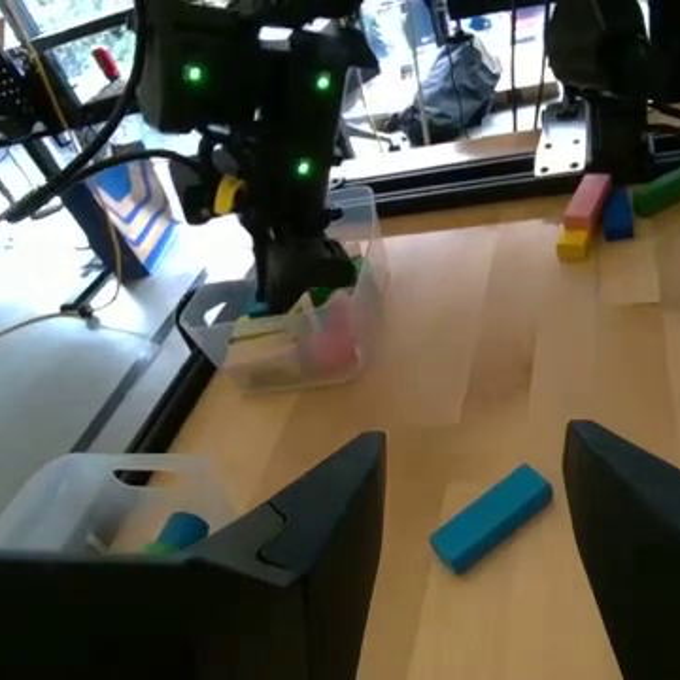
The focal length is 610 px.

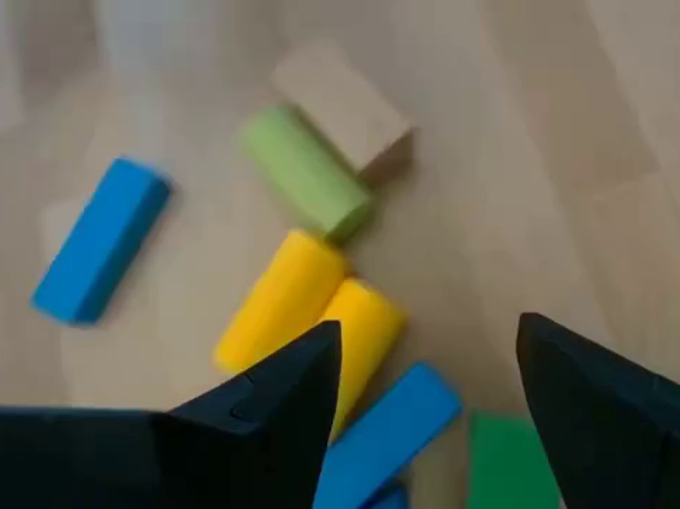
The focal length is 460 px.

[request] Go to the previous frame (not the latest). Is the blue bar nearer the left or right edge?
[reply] right
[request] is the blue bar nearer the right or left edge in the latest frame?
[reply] left
